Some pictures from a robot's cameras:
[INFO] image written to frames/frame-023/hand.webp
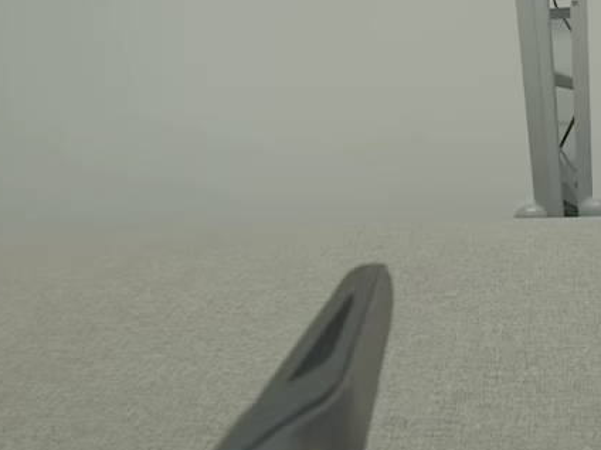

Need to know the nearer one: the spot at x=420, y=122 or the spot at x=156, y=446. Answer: the spot at x=156, y=446
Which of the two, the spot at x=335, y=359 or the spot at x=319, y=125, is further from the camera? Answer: the spot at x=319, y=125
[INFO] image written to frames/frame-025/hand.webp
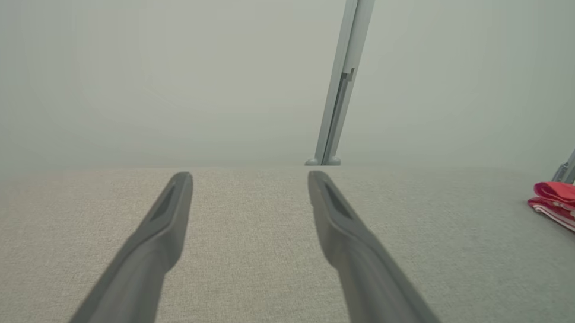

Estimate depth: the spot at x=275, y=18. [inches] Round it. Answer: about 26 inches
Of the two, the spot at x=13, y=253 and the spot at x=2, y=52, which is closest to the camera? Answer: the spot at x=13, y=253
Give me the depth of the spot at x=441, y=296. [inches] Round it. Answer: about 12 inches
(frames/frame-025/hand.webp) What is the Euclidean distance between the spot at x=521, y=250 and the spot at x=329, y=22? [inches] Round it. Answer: about 23 inches
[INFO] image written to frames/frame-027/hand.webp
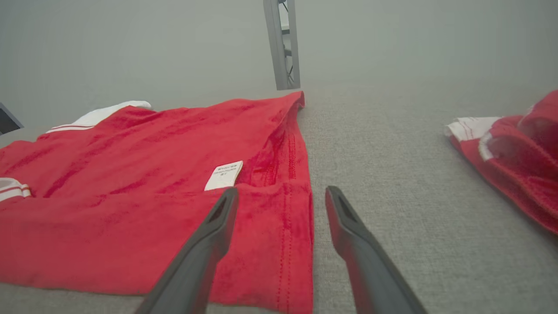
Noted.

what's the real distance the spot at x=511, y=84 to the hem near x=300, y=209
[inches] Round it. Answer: about 14 inches
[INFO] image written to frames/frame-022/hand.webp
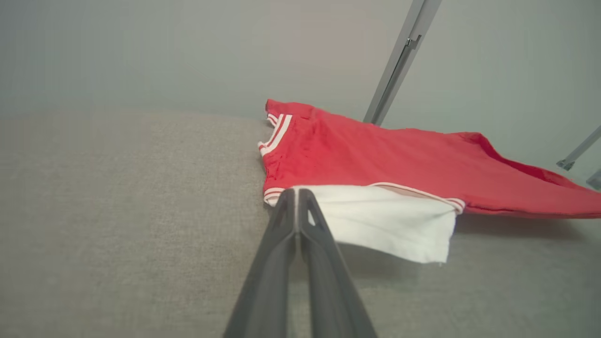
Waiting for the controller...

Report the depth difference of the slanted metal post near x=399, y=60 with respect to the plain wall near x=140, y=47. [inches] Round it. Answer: about 5 inches
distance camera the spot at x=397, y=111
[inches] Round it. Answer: about 28 inches
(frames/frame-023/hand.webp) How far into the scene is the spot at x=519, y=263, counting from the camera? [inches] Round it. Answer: about 17 inches
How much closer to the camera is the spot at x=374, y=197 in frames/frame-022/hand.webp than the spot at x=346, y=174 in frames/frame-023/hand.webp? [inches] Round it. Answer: 28 inches
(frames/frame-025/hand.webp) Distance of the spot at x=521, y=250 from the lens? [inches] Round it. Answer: about 16 inches
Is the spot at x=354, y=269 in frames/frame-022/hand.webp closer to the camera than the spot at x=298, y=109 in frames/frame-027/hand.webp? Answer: yes
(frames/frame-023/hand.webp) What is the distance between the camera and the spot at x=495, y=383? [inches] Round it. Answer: about 13 inches
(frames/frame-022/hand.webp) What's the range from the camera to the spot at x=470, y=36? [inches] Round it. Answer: about 23 inches
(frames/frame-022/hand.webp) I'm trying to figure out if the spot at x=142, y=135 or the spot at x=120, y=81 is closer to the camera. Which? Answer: the spot at x=142, y=135
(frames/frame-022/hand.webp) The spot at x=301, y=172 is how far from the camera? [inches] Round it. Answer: about 9 inches
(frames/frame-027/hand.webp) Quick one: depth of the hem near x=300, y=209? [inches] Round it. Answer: about 6 inches
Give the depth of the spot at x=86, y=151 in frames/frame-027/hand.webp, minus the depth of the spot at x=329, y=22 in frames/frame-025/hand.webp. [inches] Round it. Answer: -19 inches
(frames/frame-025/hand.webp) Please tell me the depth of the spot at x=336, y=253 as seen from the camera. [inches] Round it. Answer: about 3 inches
